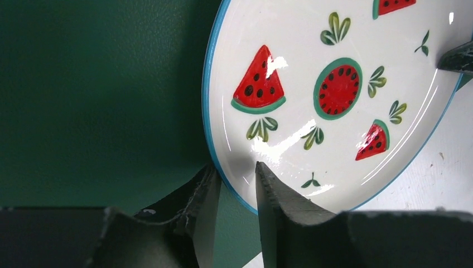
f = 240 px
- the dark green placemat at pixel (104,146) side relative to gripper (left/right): Left
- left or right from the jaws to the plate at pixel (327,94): Right
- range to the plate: 160 millimeters
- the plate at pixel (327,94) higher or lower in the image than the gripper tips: Higher
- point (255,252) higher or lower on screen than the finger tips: Lower
